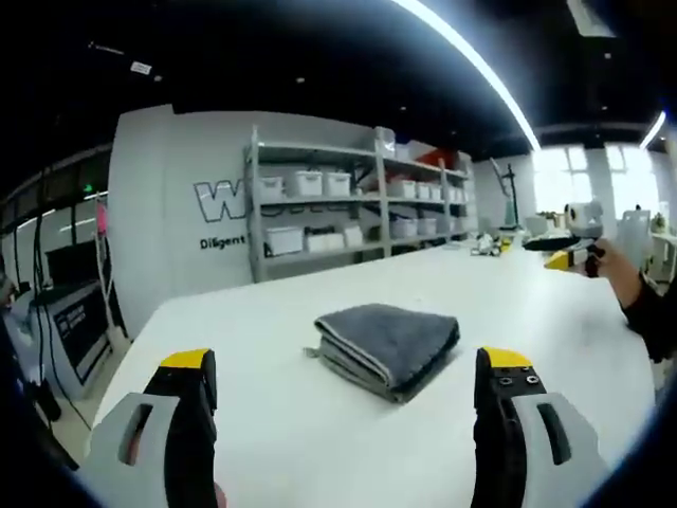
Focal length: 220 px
Is it more than 0.4m from the camera to the spot at x=181, y=307? Yes or no?
Yes.
depth of the spot at x=235, y=161
Approximately 2.49m.
What's the distance from my viewpoint to the spot at x=176, y=214?
Approximately 2.06m.
Who is nearer to the camera, the spot at x=510, y=217 or the spot at x=287, y=296?
The spot at x=287, y=296.
